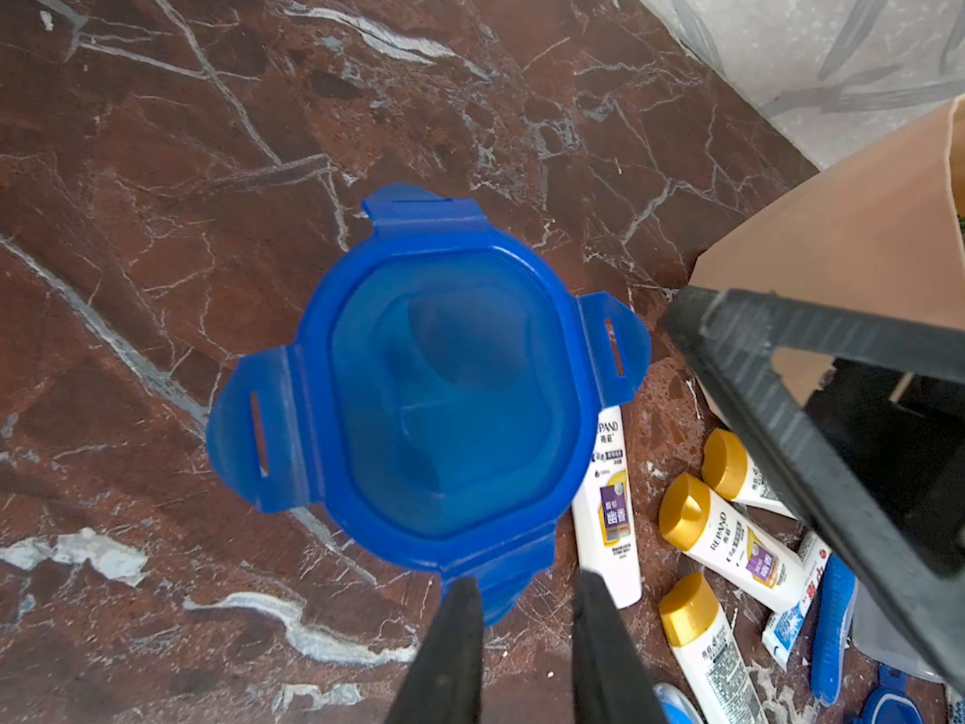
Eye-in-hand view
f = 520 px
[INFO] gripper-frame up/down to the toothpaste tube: Down by 0.267 metres
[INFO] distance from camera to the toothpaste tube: 0.366 metres
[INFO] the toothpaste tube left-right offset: Right by 0.180 metres
